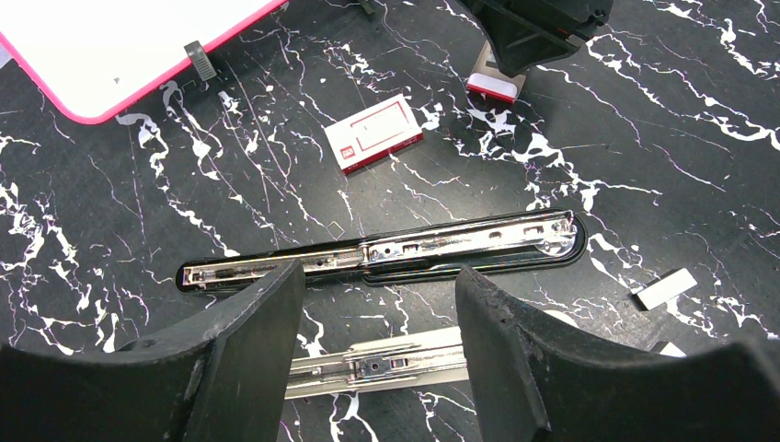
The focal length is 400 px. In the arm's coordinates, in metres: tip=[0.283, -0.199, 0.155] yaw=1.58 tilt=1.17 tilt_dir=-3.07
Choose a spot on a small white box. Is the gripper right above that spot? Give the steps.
Small white box: pixel (372, 133)
Spot straight below the gripper: (409, 304)
Gap right in the image ~ -0.026 m
Gap up in the image ~ 0.129 m
Image right, in the arm's axes = (cos(yaw), sin(yaw)) = (cos(1.58), sin(1.58)) = (-0.009, 1.000)
Image up, in the arm's axes = (-sin(yaw), cos(yaw)) = (-1.000, -0.009)
Move = gap right * image right + gap up * image up = -0.026 * (-0.009, 1.000) + 0.129 * (-1.000, -0.009) = (-0.129, -0.027) m
New position = tip + move = (0.283, -0.199) + (-0.129, -0.027) = (0.154, -0.226) m
Length of the move = sqrt((-0.129)**2 + (-0.027)**2) = 0.132 m
Lined up (within 0.02 m)? 0.132 >= 0.02, so no
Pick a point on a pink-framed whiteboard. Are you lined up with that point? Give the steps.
Pink-framed whiteboard: pixel (96, 50)
Spot straight below the gripper: (409, 304)
Gap right in the image ~ -0.239 m
Gap up in the image ~ 0.195 m
Image right, in the arm's axes = (cos(yaw), sin(yaw)) = (cos(1.58), sin(1.58)) = (-0.009, 1.000)
Image up, in the arm's axes = (-sin(yaw), cos(yaw)) = (-1.000, -0.009)
Move = gap right * image right + gap up * image up = -0.239 * (-0.009, 1.000) + 0.195 * (-1.000, -0.009) = (-0.193, -0.241) m
New position = tip + move = (0.283, -0.199) + (-0.193, -0.241) = (0.090, -0.440) m
Length of the move = sqrt((-0.193)**2 + (-0.241)**2) = 0.309 m
Lined up (within 0.02 m)? 0.309 >= 0.02, so no
